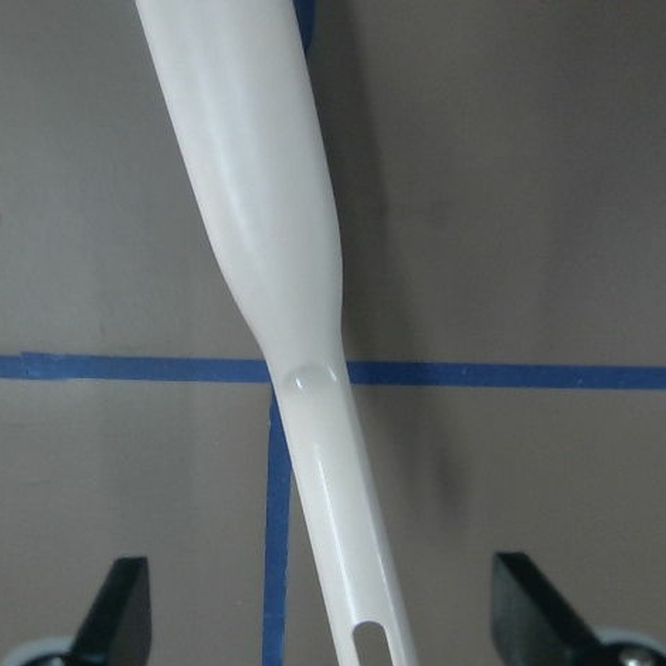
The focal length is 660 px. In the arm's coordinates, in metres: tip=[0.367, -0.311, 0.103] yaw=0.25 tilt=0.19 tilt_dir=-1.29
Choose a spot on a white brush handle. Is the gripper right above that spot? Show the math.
White brush handle: at (227, 55)
Going straight down, the gripper lands at: (309, 504)
Offset right in the image ≈ -0.021 m
Offset up in the image ≈ 0.124 m
Image right, in the arm's axes = (cos(yaw), sin(yaw)) = (cos(0.25), sin(0.25)) = (0.969, 0.247)
Image up, in the arm's axes = (-sin(yaw), cos(yaw)) = (-0.247, 0.969)
Move = offset right × image right + offset up × image up = -0.021 × (0.969, 0.247) + 0.124 × (-0.247, 0.969) = (-0.051, 0.115) m
New position = tip + move = (0.367, -0.311) + (-0.051, 0.115) = (0.316, -0.196) m
Length of the move = √((-0.051)² + 0.115²) = 0.126 m
Lined up (within 0.02 m)? 0.126 ≥ 0.02, so no
